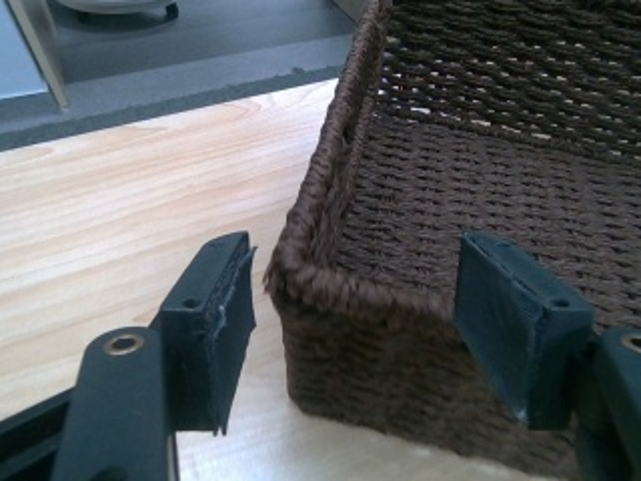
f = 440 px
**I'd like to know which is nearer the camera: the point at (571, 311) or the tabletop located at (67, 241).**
The point at (571, 311).

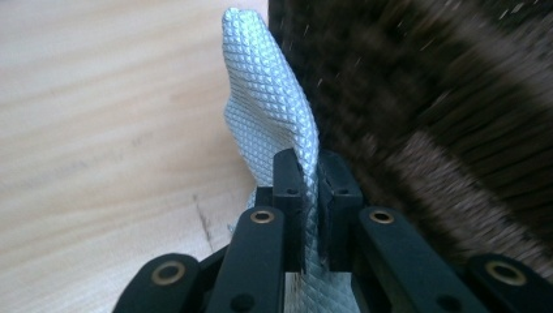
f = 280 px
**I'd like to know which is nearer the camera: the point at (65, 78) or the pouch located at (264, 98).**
The pouch located at (264, 98).

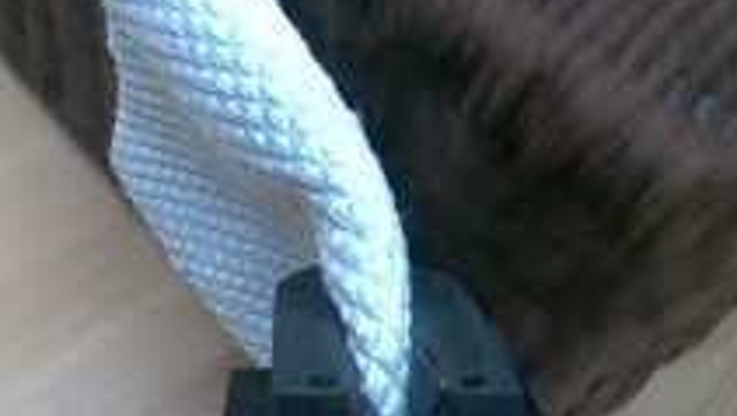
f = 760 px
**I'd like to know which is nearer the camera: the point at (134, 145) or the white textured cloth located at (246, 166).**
The white textured cloth located at (246, 166).

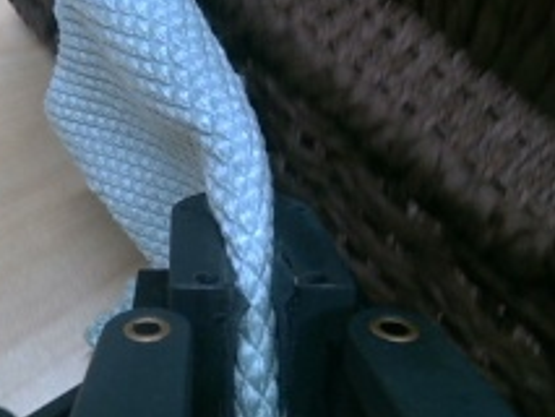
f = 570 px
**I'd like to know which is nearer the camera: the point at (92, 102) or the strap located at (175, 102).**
The strap located at (175, 102).

